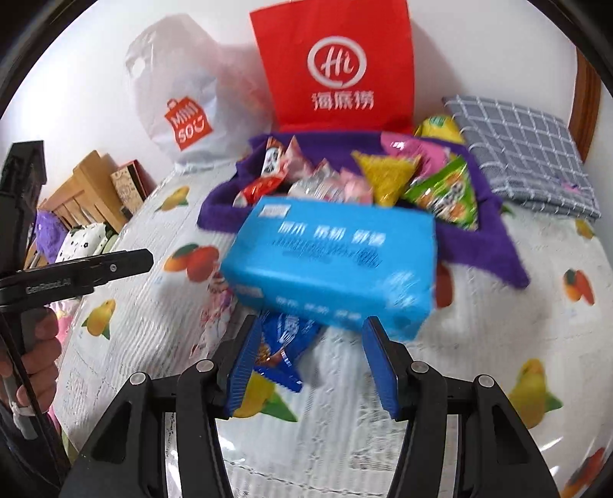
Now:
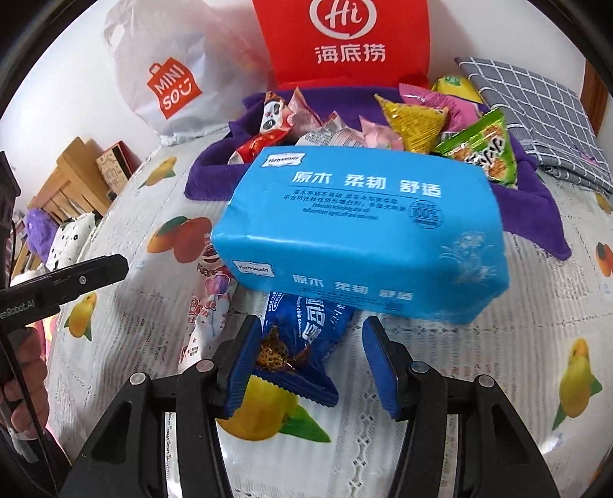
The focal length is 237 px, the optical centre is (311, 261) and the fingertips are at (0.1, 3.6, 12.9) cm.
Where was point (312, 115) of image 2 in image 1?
[305, 163]
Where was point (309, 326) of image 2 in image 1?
[285, 334]
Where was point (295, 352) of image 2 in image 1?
[274, 352]
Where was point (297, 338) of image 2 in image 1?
[275, 342]
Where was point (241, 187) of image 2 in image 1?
[242, 232]
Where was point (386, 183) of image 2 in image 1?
[344, 234]
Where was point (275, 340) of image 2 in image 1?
[262, 342]
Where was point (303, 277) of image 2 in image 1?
[284, 299]
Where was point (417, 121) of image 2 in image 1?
[387, 173]
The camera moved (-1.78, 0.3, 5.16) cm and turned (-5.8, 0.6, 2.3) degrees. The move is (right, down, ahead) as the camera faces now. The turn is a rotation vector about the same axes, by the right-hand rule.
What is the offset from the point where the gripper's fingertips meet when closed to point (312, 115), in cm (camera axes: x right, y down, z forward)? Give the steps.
Same point in image 1: (305, 163)
Lens distortion: too large to triangulate
Depth by eye ≈ 21.7 cm
Right of the camera ≈ 0.1 cm
Down from the camera ≈ -15.4 cm
From the fingertips = (right, down, depth) - fingertips = (0.1, -15.4, 21.7) - (0.1, 3.6, 12.9) = (0.0, -19.0, 8.8) cm
Between the fingers? no
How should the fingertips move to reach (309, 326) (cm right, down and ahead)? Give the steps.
Same point in image 1: (285, 334)
Lens distortion: too large to triangulate
Depth by eye ≈ 12.4 cm
Right of the camera = (x - centre x) × depth / focal length = (309 - 311) × 12.4 / 237 = -0.1 cm
Down from the camera = (y - centre y) × depth / focal length = (326 - 261) × 12.4 / 237 = 3.4 cm
From the fingertips = (right, down, depth) - fingertips = (-0.1, 3.4, 12.4) - (0.1, 3.6, 12.9) = (-0.2, -0.2, -0.5) cm
Between the fingers? yes
